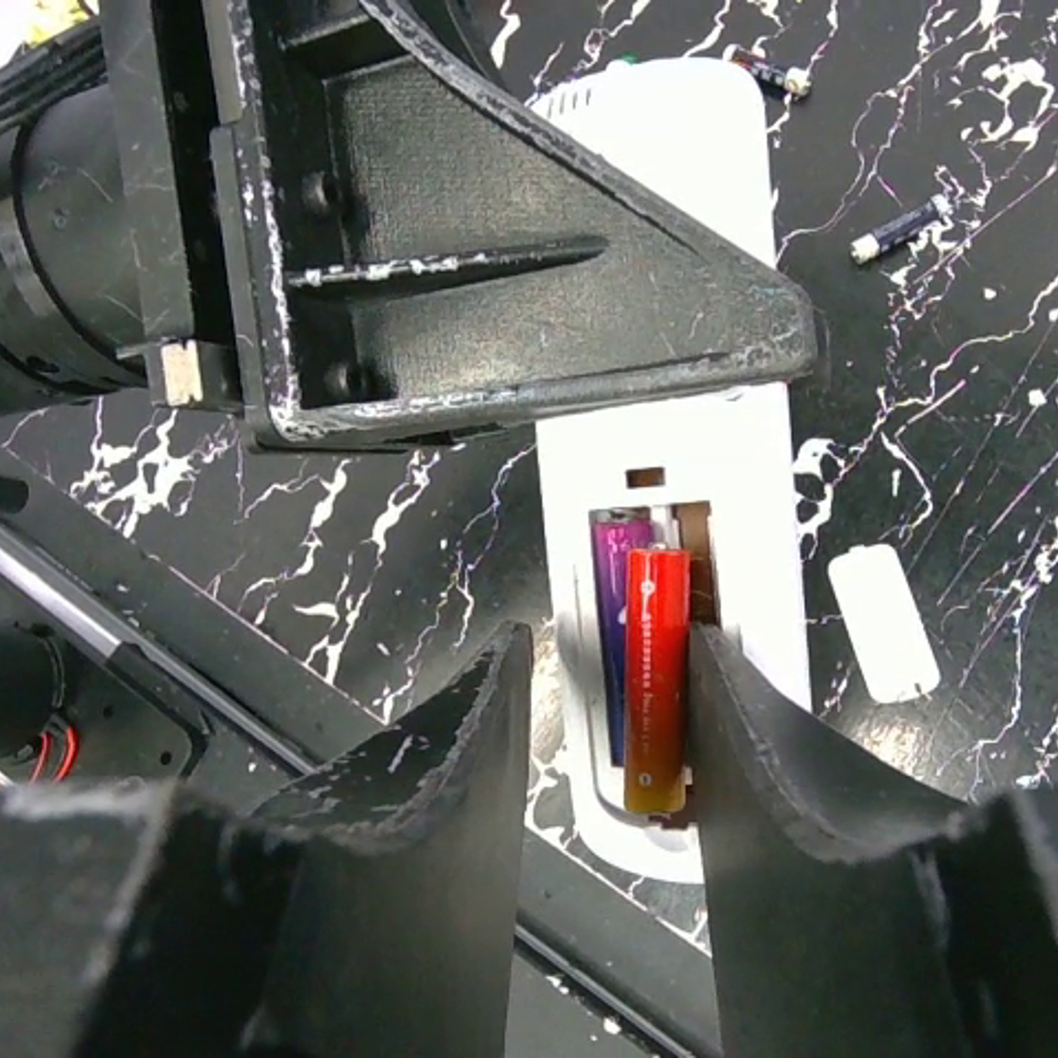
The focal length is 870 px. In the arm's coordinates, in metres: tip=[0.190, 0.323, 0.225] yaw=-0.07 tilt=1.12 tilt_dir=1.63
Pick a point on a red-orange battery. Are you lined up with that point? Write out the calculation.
Red-orange battery: at (655, 627)
Where the gripper would land if lowered straight down: (613, 650)
Gap right in the image ~ 0.009 m
Gap up in the image ~ 0.003 m
Image right, in the arm's axes = (cos(yaw), sin(yaw)) = (cos(-0.07), sin(-0.07)) = (0.998, -0.070)
Image up, in the arm's axes = (-sin(yaw), cos(yaw)) = (0.070, 0.998)
Move = gap right * image right + gap up * image up = 0.009 * (0.998, -0.070) + 0.003 * (0.070, 0.998) = (0.009, 0.002) m
Goal = tip + move = (0.190, 0.323) + (0.009, 0.002) = (0.199, 0.325) m
Distance to move = sqrt(0.009**2 + 0.002**2) = 0.009 m
Lined up (within 0.02 m)? 0.009 < 0.02, so yes
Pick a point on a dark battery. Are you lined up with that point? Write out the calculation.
Dark battery: at (618, 530)
Where the gripper would land if lowered straight down: (613, 650)
Gap right in the image ~ 0.003 m
Gap up in the image ~ 0.020 m
Image right, in the arm's axes = (cos(yaw), sin(yaw)) = (cos(-0.07), sin(-0.07)) = (0.998, -0.070)
Image up, in the arm's axes = (-sin(yaw), cos(yaw)) = (0.070, 0.998)
Move = gap right * image right + gap up * image up = 0.003 * (0.998, -0.070) + 0.020 * (0.070, 0.998) = (0.004, 0.020) m
Goal = tip + move = (0.190, 0.323) + (0.004, 0.020) = (0.194, 0.343) m
Distance to move = sqrt(0.004**2 + 0.020**2) = 0.02040 m
Lined up (within 0.02 m)? 0.02040 >= 0.02, so no
